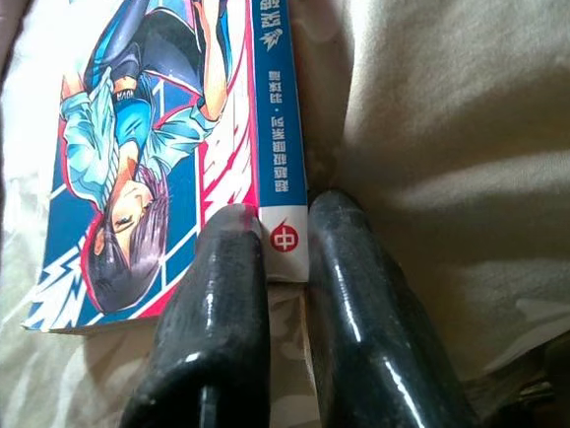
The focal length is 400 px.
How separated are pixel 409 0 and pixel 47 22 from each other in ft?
1.081

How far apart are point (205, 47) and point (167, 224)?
6.6 cm

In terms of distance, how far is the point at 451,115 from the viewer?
78mm

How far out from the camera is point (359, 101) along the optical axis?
8.5 cm

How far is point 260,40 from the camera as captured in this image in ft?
0.355

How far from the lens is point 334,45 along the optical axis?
3.73 inches

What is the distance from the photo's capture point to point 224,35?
0.128 meters

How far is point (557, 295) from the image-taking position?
0.086m

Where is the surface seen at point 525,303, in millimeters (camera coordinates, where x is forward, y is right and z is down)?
(88, 53, 20)

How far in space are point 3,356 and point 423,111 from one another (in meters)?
0.242

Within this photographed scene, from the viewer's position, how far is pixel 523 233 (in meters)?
0.082

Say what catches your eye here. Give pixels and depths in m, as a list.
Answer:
- book (158, 119): 0.156 m

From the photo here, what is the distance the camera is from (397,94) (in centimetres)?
8.2

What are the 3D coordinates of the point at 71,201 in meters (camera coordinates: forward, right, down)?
(0.187, -0.105, -0.006)

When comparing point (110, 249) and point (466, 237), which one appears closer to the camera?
point (466, 237)

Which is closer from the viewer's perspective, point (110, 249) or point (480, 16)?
point (480, 16)

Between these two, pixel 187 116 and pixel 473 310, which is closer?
pixel 473 310

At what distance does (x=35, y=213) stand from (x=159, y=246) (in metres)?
0.127
